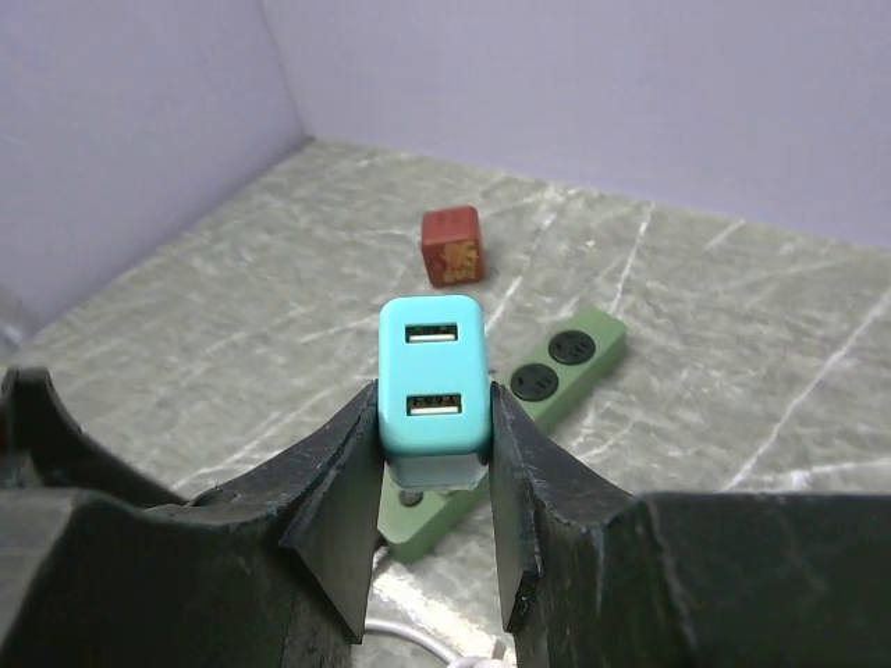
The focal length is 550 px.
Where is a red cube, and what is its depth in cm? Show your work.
Location: (453, 247)
Edge pixels: (446, 209), (457, 285)
Span in pixels = √((457 - 446)² + (285 - 209)²) = 77 px
Physical span ≈ 7.6 cm
Depth = focal length × physical span / span in pixels = 550 × 7.6 / 77 = 54.3 cm
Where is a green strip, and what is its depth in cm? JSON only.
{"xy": [564, 365], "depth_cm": 42.5}
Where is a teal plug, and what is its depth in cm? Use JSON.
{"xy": [433, 373], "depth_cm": 12.6}
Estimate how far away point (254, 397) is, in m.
0.496
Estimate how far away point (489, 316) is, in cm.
51.7
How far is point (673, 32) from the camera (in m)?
0.477
